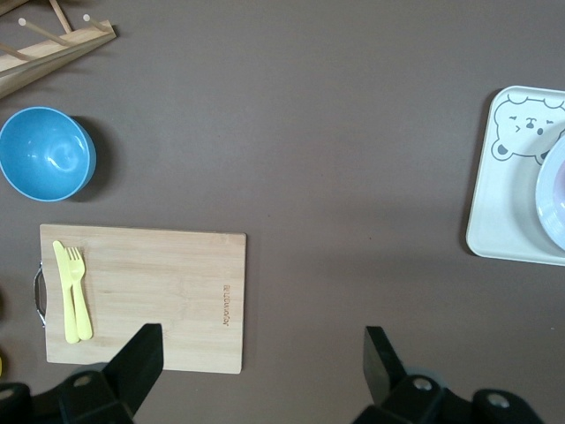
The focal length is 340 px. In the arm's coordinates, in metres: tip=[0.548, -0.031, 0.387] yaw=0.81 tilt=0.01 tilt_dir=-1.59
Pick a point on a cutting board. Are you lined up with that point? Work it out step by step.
Cutting board: at (179, 280)
Going straight down, the gripper lands at: (281, 231)
Gap right in the picture: about -0.167 m
Gap up in the picture: about -0.076 m
Picture right, in the arm's axes = (cos(yaw), sin(yaw)) = (cos(0.81), sin(0.81)) = (0.689, 0.724)
Picture up, in the arm's axes = (-sin(yaw), cos(yaw)) = (-0.724, 0.689)
Move = gap right * picture right + gap up * picture up = -0.167 * (0.689, 0.724) + (-0.076) * (-0.724, 0.689) = (-0.060, -0.173) m
New position = tip + move = (0.548, -0.031) + (-0.060, -0.173) = (0.488, -0.204) m
Length of the move = sqrt((-0.060)^2 + (-0.173)^2) = 0.183 m
Lined up (within 0.02 m)? 0.183 >= 0.02, so no
